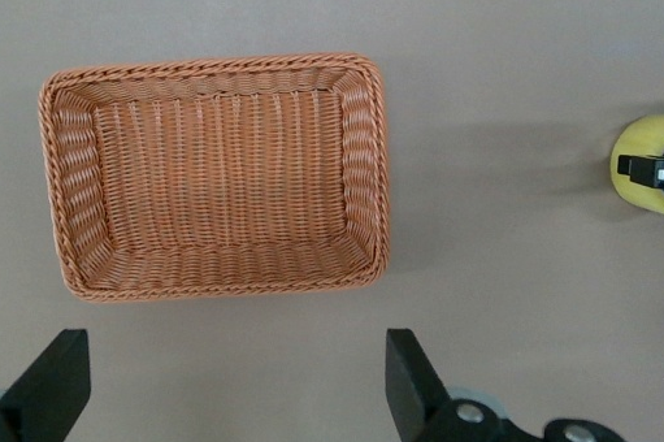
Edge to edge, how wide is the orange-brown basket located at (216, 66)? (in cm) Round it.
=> It measures about 24 cm.
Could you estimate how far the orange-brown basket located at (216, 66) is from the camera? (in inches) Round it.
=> Maybe 19 in.
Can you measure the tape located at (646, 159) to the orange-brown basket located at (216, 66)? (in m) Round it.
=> Approximately 0.45 m.
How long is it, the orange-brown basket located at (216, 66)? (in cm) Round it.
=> I'd say 34 cm.
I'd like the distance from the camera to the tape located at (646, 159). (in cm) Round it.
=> About 51 cm from the camera.
